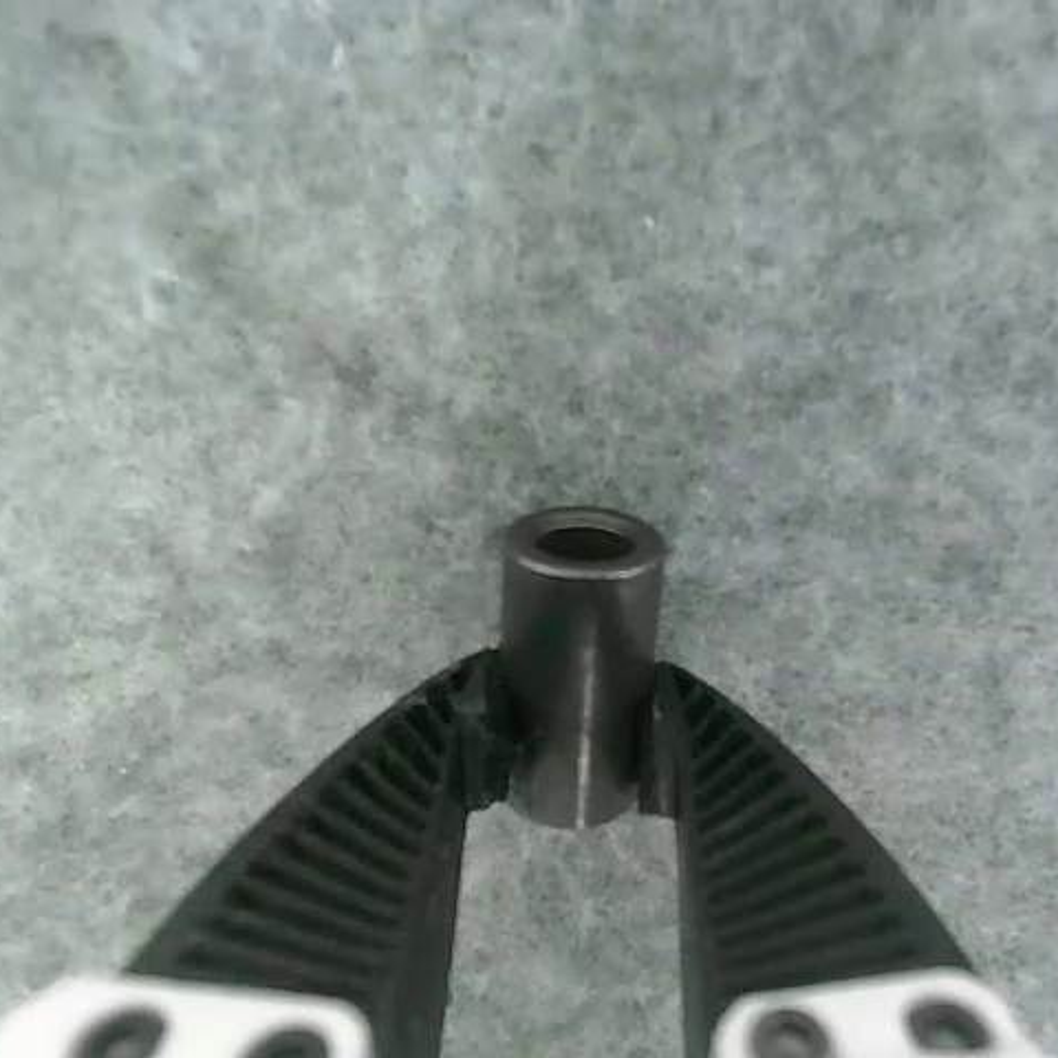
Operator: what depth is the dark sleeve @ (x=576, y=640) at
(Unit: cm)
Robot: 11.4cm
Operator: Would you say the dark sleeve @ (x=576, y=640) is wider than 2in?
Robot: nope
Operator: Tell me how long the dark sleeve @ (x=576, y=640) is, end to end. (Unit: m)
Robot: 0.041m
